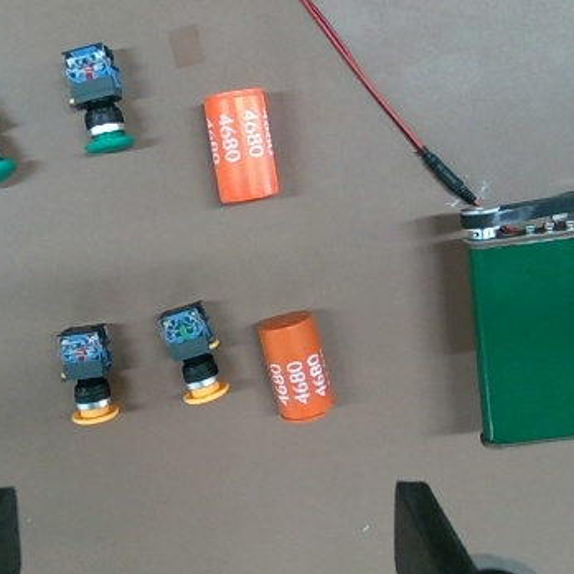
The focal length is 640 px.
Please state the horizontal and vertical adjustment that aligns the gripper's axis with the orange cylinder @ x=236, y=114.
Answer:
0.001 m to the left / 0.140 m up.
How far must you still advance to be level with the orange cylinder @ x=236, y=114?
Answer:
Approximately 0.318 m.
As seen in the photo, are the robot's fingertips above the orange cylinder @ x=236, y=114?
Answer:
No.
